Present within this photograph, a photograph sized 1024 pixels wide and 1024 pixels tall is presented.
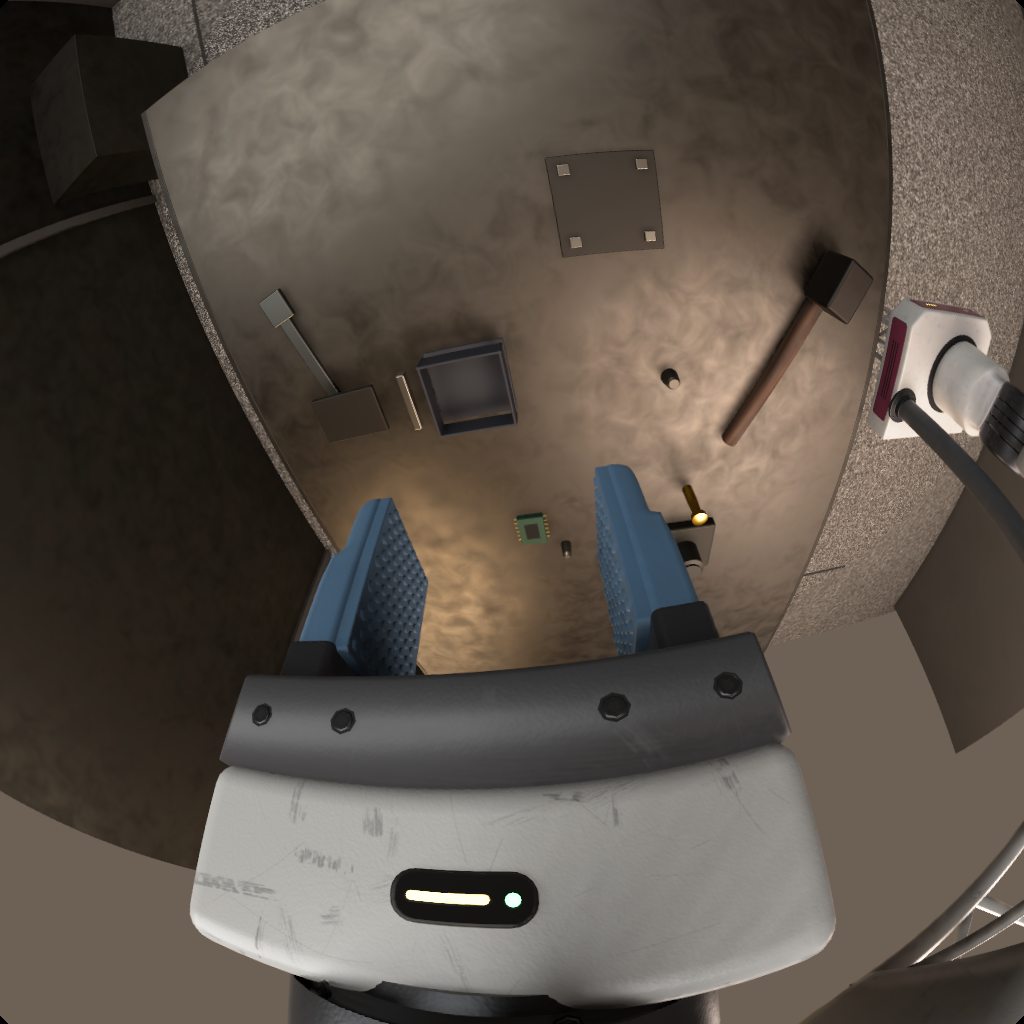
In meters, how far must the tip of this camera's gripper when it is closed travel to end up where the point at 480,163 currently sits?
0.525

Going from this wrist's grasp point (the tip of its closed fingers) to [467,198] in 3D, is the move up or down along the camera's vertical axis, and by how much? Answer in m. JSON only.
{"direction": "up", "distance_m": 0.404}

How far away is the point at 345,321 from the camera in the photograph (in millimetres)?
562

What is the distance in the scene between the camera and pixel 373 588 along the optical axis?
0.099 metres

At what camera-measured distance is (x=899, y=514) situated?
1824 millimetres

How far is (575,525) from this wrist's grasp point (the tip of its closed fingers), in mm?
712

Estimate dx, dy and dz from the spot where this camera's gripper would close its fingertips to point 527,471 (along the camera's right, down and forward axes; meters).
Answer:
(0.030, -0.076, 0.615)

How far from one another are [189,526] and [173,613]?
0.991ft

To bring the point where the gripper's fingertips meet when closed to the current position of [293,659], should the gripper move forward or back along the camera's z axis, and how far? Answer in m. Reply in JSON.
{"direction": "back", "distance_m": 0.052}

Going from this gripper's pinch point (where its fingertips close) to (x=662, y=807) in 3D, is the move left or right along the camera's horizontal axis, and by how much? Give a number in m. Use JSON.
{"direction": "right", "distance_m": 0.022}

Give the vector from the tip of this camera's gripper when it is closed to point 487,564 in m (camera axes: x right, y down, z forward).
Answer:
(-0.049, 0.106, 0.783)

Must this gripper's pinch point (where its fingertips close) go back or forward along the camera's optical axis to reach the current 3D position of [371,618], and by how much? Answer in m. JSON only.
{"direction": "back", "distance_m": 0.035}

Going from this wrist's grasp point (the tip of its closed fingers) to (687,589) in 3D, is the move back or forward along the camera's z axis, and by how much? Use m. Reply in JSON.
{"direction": "back", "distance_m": 0.052}

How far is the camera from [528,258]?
505 millimetres

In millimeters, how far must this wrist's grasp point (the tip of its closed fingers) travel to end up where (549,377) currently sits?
539

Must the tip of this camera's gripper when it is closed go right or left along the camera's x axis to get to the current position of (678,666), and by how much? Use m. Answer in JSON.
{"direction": "right", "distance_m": 0.029}

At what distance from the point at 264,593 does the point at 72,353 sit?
3.813 ft

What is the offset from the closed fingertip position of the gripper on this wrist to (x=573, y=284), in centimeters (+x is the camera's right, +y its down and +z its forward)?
(8.6, -31.4, 39.6)

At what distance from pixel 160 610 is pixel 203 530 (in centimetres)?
34.3

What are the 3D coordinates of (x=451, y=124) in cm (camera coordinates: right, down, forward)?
(-7.4, -47.6, 37.8)
